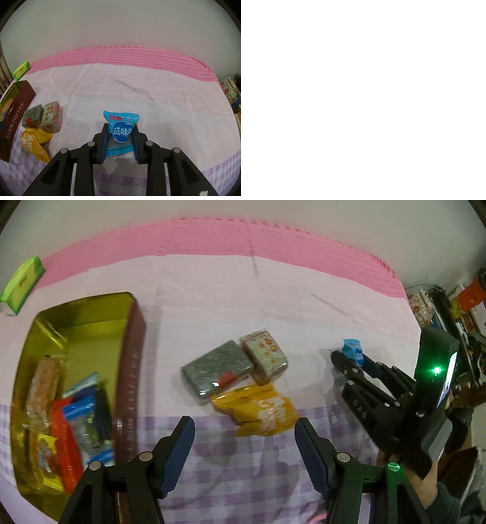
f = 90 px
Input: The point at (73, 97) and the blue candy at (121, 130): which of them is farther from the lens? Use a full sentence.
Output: Comparing the blue candy at (121, 130) and the point at (73, 97), the more distant object is the point at (73, 97).
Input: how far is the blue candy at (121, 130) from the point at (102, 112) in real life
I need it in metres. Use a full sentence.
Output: The estimated distance from the blue candy at (121, 130) to the point at (102, 112) is 0.052 m.
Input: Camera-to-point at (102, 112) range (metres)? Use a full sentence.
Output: Along the camera's viewing axis, the point at (102, 112) is 0.141 m out.
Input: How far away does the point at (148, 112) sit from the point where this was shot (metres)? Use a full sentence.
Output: The distance between the lens and the point at (148, 112) is 0.138 m.
